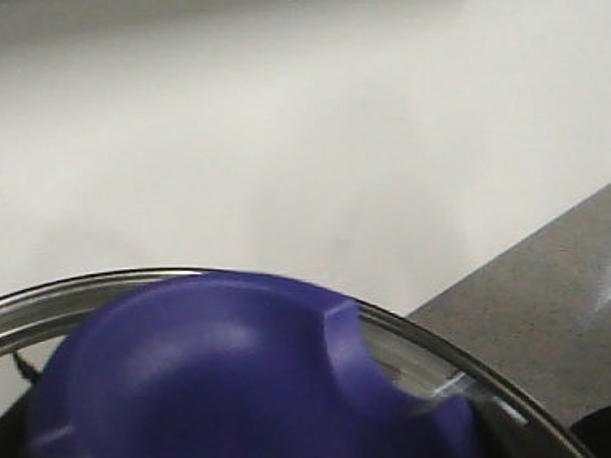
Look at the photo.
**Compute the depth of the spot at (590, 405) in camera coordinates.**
Roughly 54.0cm from the viewpoint.

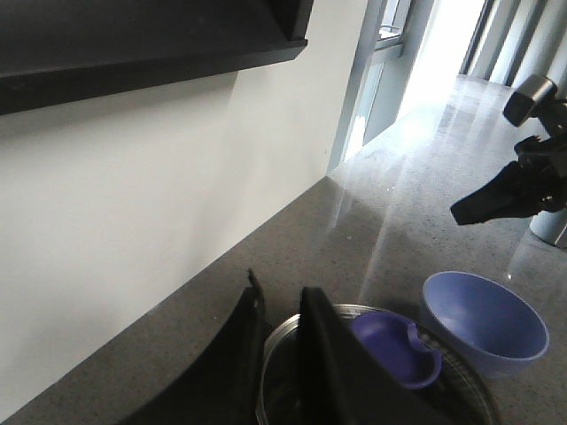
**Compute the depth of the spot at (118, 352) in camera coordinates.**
Roughly 45.4cm from the viewpoint.

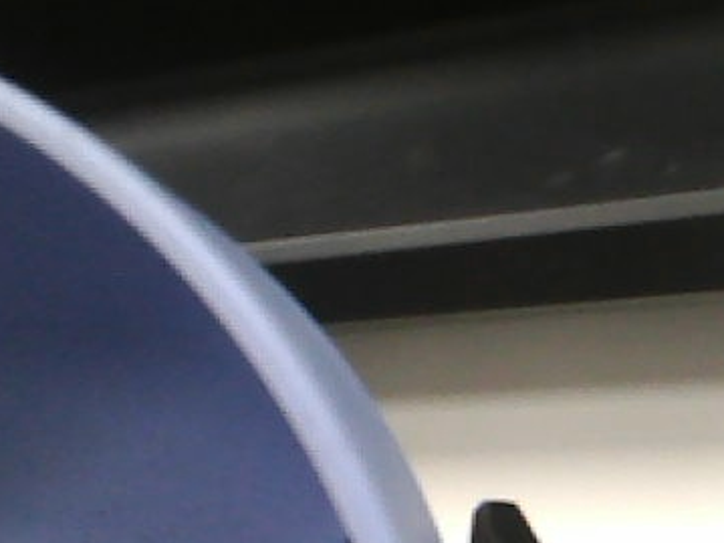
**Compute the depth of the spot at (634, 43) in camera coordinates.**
Roughly 31.4cm from the viewpoint.

